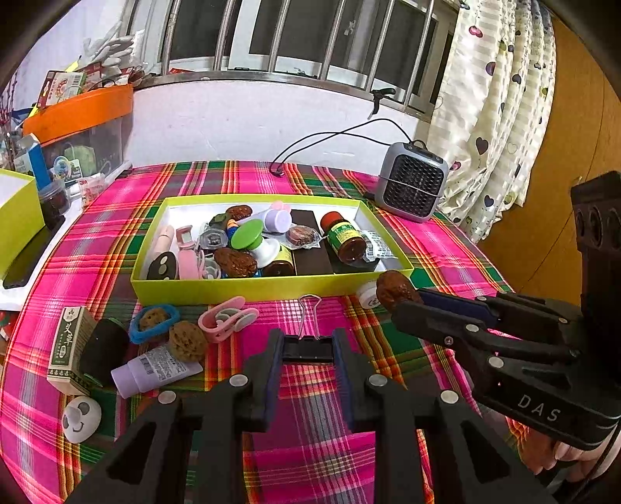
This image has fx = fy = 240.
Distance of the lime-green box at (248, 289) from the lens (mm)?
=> approx. 198 mm
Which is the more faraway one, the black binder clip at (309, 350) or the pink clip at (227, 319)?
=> the pink clip
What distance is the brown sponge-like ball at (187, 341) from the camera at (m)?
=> approx. 0.145 m
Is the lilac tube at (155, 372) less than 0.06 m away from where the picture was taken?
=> no
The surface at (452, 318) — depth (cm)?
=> approx. 10.3 cm
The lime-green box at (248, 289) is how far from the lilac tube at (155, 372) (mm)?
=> approx. 104 mm
